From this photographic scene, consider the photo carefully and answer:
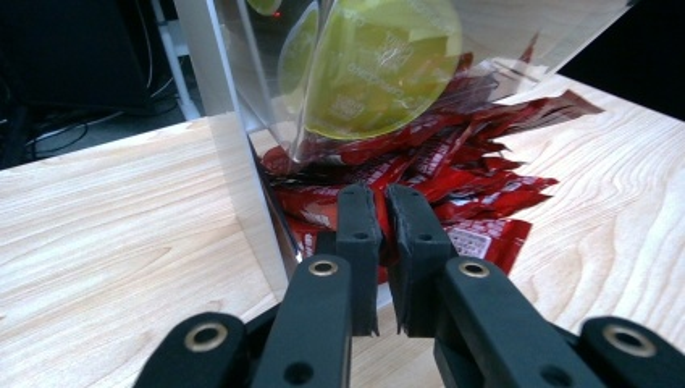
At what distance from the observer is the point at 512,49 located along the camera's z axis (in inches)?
4.65

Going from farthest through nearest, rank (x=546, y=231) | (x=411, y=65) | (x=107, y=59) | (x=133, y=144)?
(x=107, y=59)
(x=133, y=144)
(x=546, y=231)
(x=411, y=65)

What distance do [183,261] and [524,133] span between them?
1.149 ft

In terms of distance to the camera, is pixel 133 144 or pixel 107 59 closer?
pixel 133 144

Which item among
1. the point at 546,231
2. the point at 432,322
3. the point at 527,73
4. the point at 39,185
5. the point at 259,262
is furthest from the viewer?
the point at 39,185

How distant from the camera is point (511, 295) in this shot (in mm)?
63

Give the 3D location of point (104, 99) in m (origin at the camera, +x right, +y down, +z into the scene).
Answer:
(-1.007, -0.401, 1.468)

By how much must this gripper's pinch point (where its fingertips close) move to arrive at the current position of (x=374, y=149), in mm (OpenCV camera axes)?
(2, -23, 12)

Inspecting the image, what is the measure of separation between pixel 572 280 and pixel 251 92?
240 millimetres

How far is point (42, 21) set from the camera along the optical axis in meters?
1.25

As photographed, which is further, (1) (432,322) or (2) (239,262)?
(2) (239,262)

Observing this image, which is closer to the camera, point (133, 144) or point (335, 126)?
point (335, 126)

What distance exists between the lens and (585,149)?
13.90 inches

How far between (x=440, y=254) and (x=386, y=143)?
0.06 m

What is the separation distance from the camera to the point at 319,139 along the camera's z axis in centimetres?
11.7

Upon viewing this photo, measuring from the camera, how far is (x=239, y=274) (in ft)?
0.79

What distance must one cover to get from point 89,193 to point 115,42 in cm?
129.4

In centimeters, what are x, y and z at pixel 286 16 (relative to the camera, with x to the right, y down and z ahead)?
(-1.4, -4.4, 8.7)

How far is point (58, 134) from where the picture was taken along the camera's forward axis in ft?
5.14

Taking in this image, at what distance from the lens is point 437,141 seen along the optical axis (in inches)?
5.48

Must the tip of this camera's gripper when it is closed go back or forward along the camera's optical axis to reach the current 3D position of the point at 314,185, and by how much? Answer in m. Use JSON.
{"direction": "forward", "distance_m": 0.026}

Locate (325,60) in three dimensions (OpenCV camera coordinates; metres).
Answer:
(-0.005, -0.036, 0.093)

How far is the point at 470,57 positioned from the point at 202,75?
5.15 inches

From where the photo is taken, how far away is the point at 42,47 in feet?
4.33

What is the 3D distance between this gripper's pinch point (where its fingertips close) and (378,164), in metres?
0.03

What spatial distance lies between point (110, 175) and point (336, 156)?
285 millimetres

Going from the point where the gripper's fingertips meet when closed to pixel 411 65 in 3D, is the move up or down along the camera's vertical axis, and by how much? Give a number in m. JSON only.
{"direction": "up", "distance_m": 0.045}
